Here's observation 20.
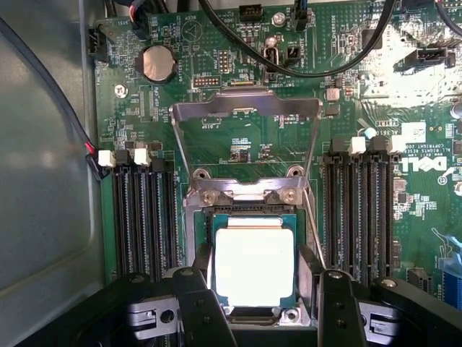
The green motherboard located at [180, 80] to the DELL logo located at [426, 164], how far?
6.0 inches.
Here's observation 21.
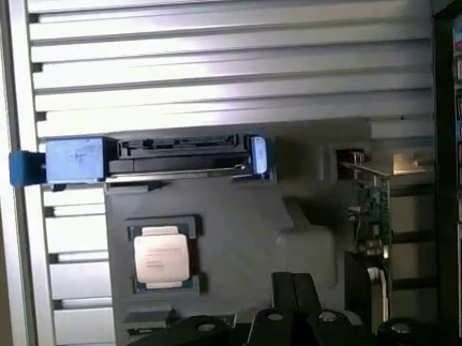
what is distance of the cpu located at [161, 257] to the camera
12.9 inches.
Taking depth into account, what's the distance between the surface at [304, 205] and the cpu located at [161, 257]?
4.6 inches.
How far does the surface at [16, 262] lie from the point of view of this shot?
14.0 inches.
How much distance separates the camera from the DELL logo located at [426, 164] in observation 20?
6.4 inches.
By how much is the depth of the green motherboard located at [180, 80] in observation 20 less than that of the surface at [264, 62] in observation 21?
6.5 inches.
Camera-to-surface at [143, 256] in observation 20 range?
6.9 inches.
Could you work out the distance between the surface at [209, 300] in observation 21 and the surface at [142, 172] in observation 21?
7.3 inches.
